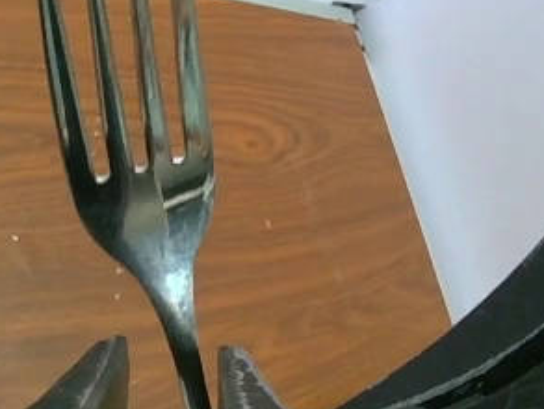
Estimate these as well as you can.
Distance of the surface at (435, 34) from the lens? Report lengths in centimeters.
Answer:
The depth is 90.8 cm.
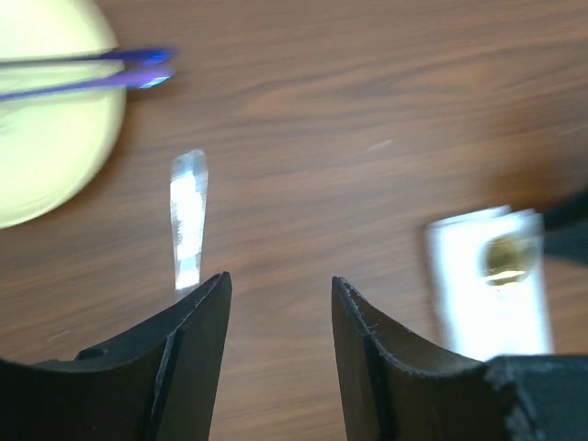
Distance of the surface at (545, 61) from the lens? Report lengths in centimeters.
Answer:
The depth is 32.9 cm.
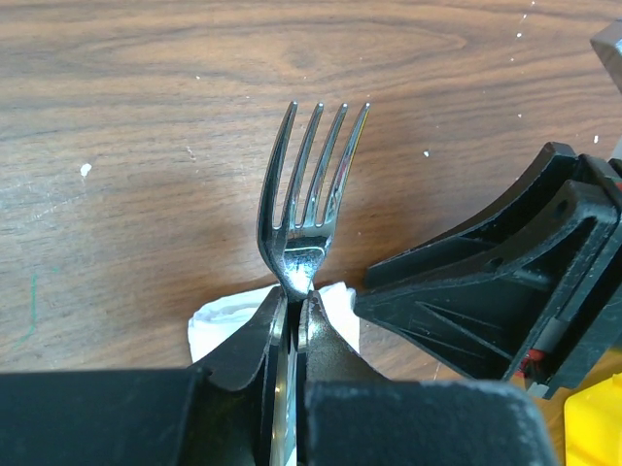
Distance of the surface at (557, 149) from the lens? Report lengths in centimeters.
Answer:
The depth is 16.8 cm.
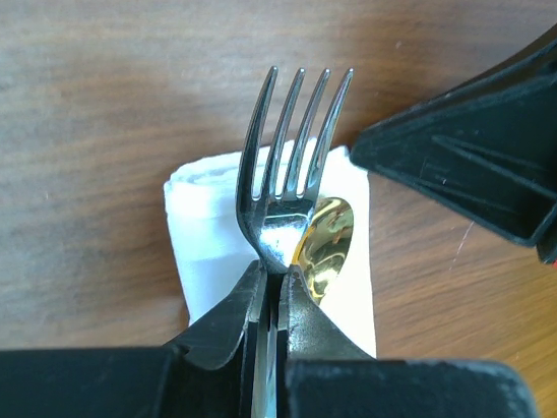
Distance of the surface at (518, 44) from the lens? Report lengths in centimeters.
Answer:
The depth is 20.2 cm.
